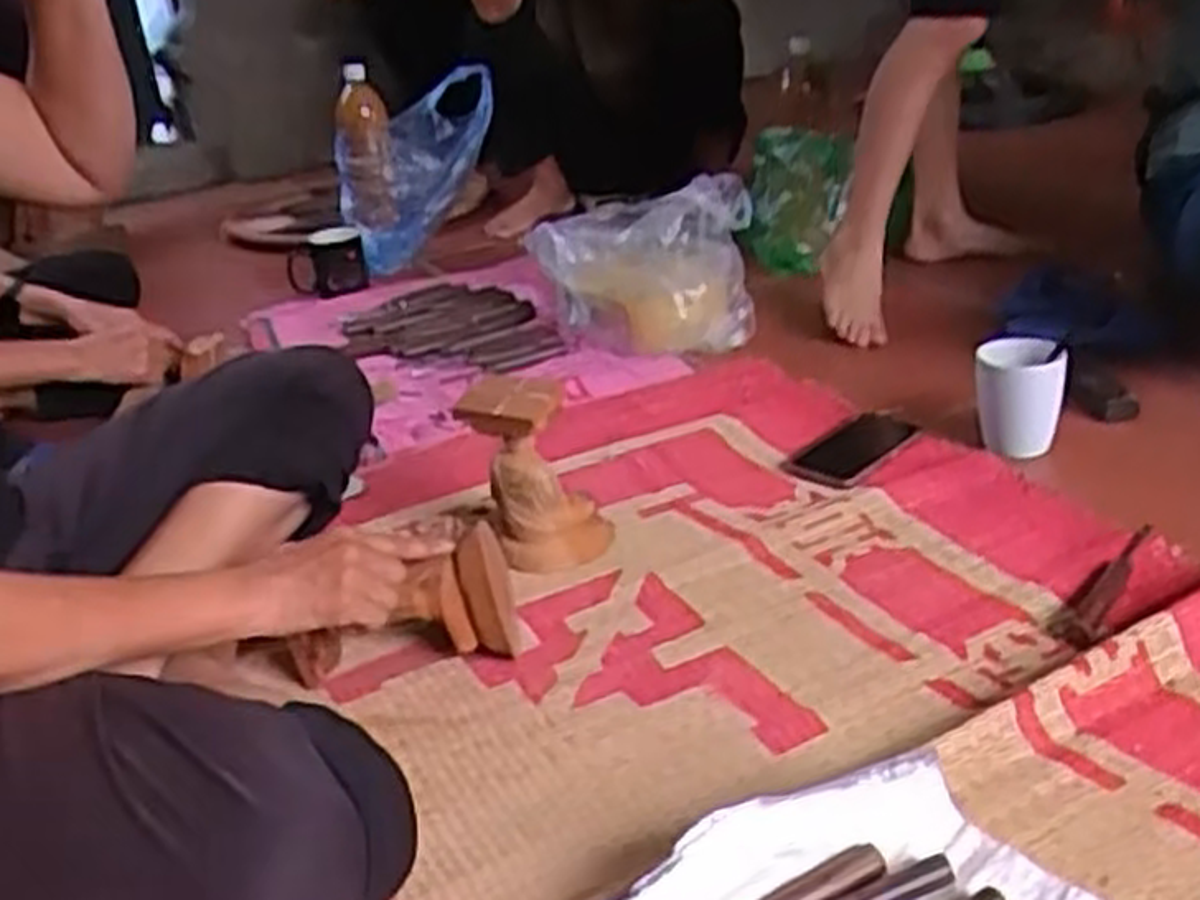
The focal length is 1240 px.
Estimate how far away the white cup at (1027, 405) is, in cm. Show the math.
Edge pixels: (1021, 336), (1021, 460)
Physical span ≈ 12.6 cm
Apparent span = 460 - 336 = 124 px
Depth = focal length · physical span / apparent span = 1240 · 12.6 / 124 = 126.0 cm
